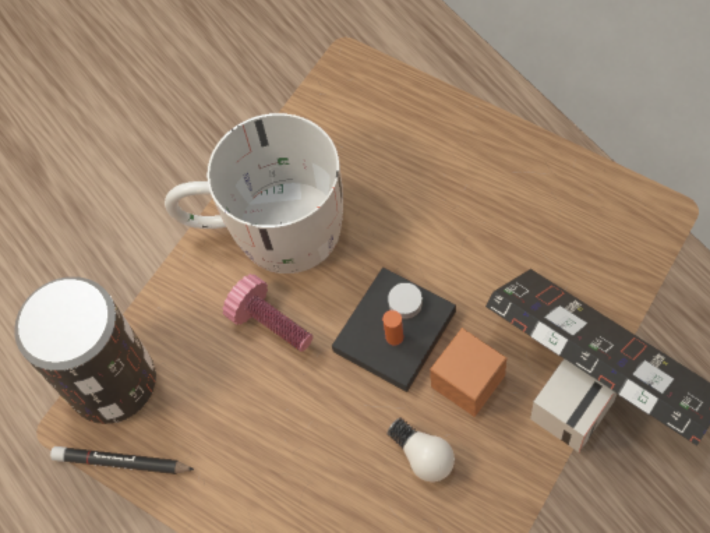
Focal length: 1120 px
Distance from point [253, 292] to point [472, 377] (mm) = 177
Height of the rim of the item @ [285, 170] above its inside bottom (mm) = 91
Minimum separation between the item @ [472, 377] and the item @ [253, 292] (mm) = 94
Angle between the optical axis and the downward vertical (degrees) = 26
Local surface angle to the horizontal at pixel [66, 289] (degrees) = 0
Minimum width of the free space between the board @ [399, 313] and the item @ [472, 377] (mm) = 14
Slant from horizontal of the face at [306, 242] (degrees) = 87
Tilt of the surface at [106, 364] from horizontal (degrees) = 90
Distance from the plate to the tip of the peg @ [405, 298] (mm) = 10
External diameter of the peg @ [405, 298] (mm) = 25
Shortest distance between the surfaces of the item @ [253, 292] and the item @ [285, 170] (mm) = 12
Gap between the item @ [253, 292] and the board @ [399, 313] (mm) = 15
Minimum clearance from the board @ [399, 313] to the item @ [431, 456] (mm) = 24
